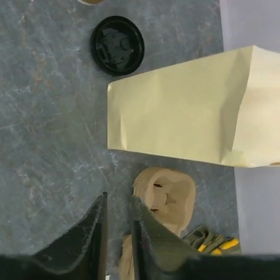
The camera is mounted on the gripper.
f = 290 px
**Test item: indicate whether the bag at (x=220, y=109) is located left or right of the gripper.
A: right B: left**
A

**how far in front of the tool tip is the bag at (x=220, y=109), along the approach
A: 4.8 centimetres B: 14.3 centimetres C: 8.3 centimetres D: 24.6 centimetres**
B

